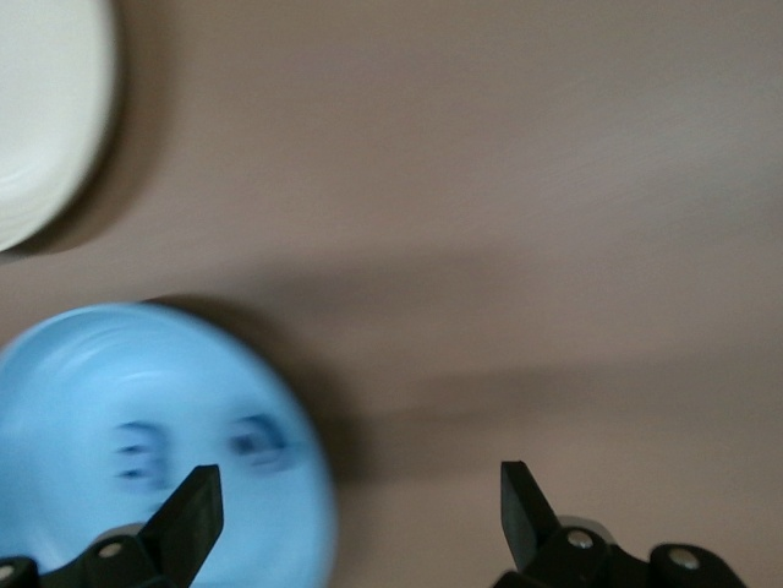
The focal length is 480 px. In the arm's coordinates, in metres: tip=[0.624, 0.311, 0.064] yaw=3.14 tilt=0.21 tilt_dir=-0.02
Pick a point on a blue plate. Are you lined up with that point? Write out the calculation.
Blue plate: at (124, 397)
Spot straight below the gripper: (398, 404)
Error right in the image ≈ -0.144 m
Error up in the image ≈ 0.000 m
Image right, in the arm's axes = (cos(yaw), sin(yaw)) = (cos(3.14), sin(3.14)) = (-1.000, 0.002)
Image up, in the arm's axes = (-sin(yaw), cos(yaw)) = (-0.002, -1.000)
Move = error right · image right + error up · image up = -0.144 · (-1.000, 0.002) + 0.000 · (-0.002, -1.000) = (0.144, 0.000) m
New position = tip + move = (0.624, 0.311) + (0.144, 0.000) = (0.768, 0.311) m
Distance to move = √(0.144² + 0.000²) = 0.144 m
Lined up (within 0.02 m)? 0.144 ≥ 0.02, so no
